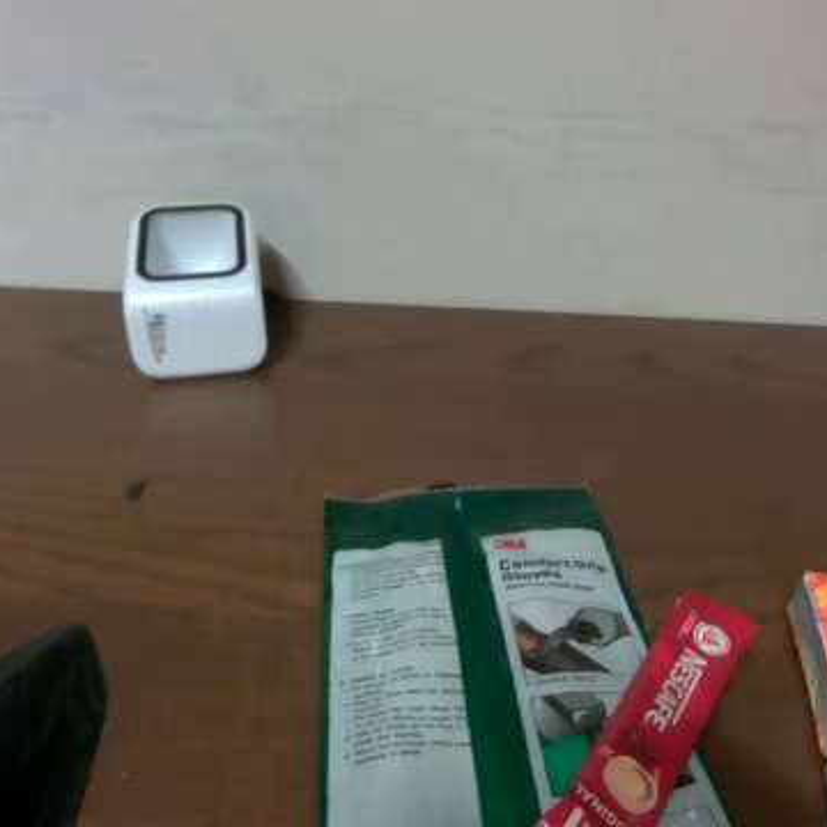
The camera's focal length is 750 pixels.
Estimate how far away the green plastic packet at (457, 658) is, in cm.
29.8
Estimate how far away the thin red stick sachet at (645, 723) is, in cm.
24.4
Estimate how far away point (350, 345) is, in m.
0.557
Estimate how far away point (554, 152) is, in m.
0.547
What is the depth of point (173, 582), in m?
0.343
